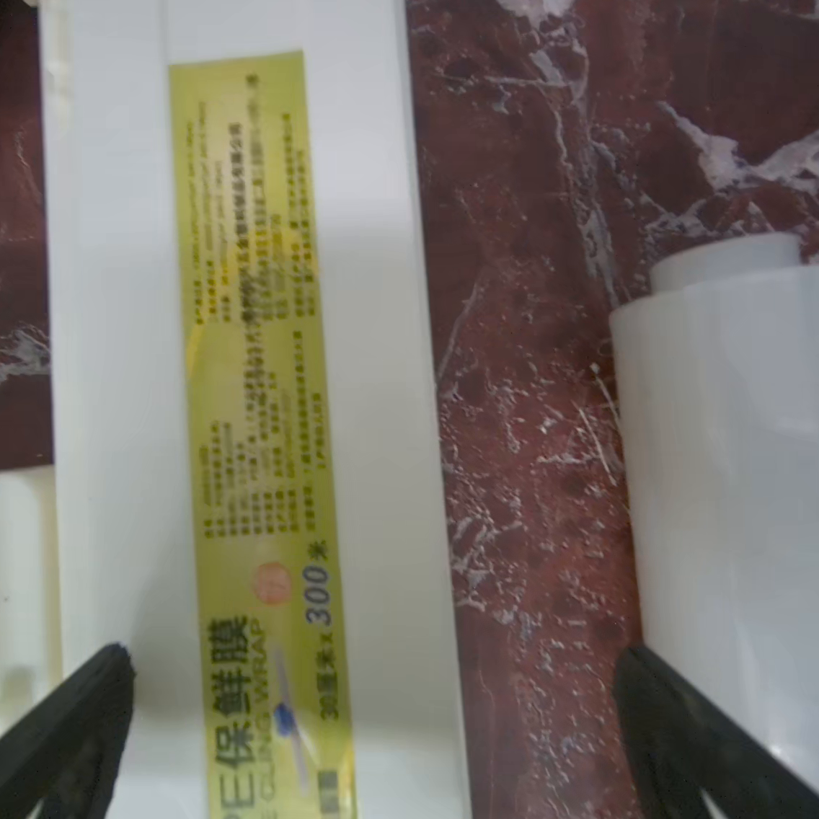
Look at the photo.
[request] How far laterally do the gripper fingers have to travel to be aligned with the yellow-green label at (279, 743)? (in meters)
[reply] About 0.018 m to the left.
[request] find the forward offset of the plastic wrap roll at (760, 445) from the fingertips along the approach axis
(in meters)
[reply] About 0.059 m.
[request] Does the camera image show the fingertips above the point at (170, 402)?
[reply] No.
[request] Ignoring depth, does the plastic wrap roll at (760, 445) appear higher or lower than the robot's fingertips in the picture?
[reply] In the picture, the plastic wrap roll at (760, 445) appears higher than the robot's fingertips.
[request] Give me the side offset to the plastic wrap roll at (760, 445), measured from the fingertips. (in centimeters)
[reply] Best guess: 11.3 cm to the right.
